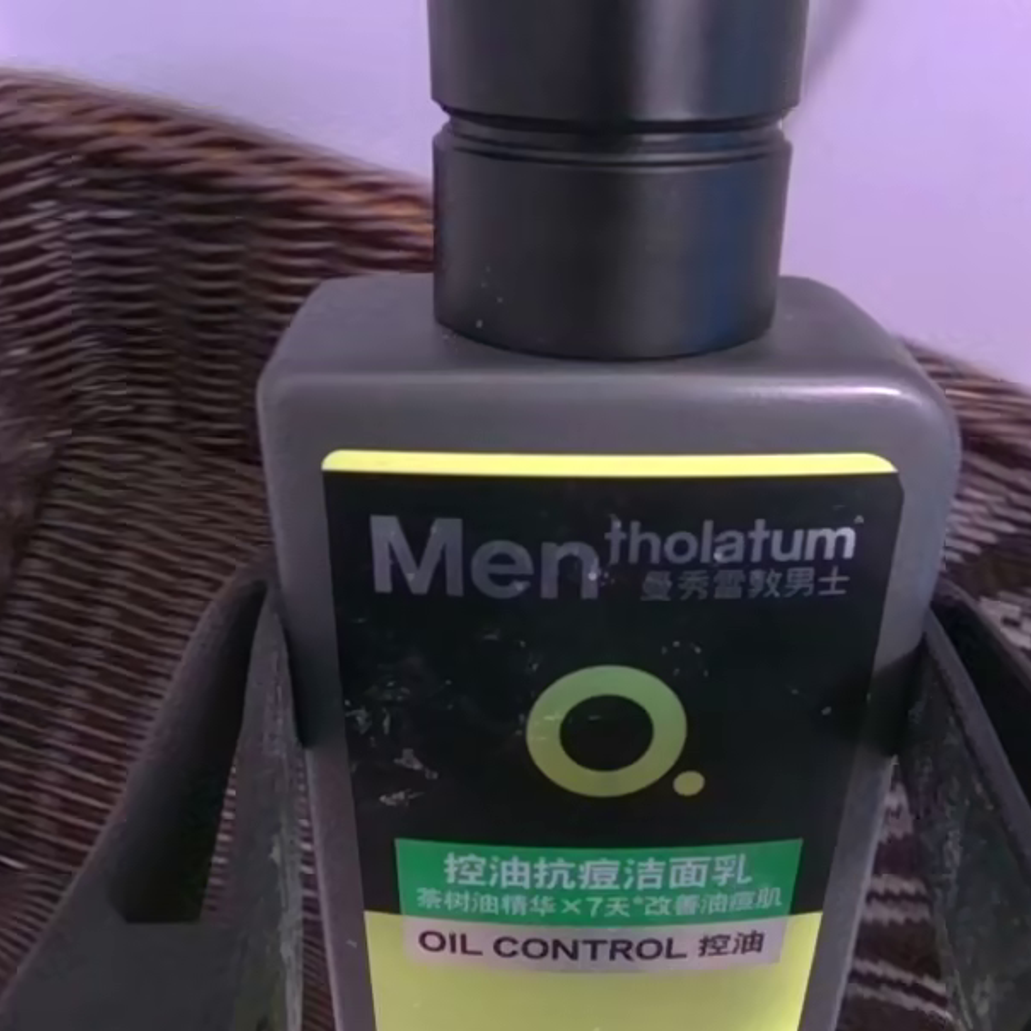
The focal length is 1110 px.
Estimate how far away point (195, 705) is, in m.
0.106
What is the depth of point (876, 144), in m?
0.207
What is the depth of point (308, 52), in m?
0.215
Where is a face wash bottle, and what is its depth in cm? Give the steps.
Position in the image: (610, 685)
Edges: (279, 559), (937, 559)
Size in pixels = 937 - 279 = 658 px
Real size ~ 6.6 cm
Depth = focal length * real size / size in pixels = 1110 * 6.6 / 658 = 11.1 cm
